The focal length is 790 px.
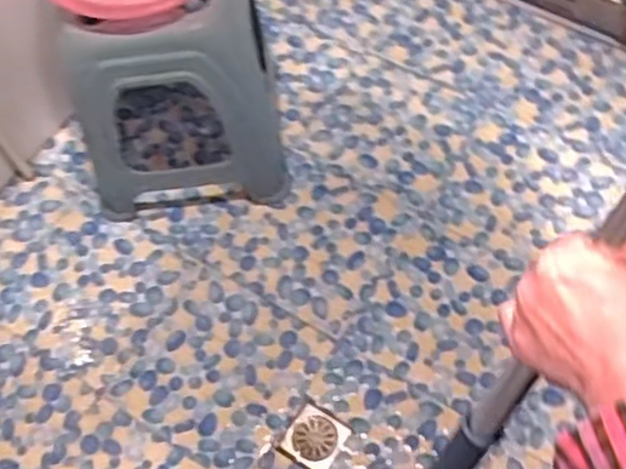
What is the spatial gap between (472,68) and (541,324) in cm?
126.7

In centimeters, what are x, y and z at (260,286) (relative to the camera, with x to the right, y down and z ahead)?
(-9.7, 9.5, 144.9)

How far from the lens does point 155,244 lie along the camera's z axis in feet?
4.93

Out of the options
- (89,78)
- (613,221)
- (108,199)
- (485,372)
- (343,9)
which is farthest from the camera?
(343,9)

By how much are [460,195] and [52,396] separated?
82.6 cm

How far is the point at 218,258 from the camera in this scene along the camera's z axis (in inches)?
58.17

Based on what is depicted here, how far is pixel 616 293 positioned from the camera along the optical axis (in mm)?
456

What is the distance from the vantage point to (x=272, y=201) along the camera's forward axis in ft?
5.02

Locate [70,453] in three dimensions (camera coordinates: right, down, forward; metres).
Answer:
(-0.404, 0.366, 1.325)

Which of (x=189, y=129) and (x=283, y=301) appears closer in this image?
(x=283, y=301)

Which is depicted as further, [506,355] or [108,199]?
[108,199]

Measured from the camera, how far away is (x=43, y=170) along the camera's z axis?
5.228 feet

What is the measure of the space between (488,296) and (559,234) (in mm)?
182

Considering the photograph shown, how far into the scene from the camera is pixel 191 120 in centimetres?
164.7

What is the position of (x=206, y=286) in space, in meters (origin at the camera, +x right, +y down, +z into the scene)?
(-0.195, 0.095, 1.455)

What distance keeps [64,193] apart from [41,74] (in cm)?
23.3

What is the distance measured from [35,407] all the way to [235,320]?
0.37 metres

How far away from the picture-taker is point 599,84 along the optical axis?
1.60m

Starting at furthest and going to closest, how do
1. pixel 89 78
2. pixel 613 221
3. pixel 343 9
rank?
pixel 343 9
pixel 89 78
pixel 613 221

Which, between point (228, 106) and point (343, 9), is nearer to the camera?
point (228, 106)

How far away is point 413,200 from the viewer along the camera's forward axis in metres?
1.51

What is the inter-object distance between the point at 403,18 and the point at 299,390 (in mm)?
858

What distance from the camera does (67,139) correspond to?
5.320ft
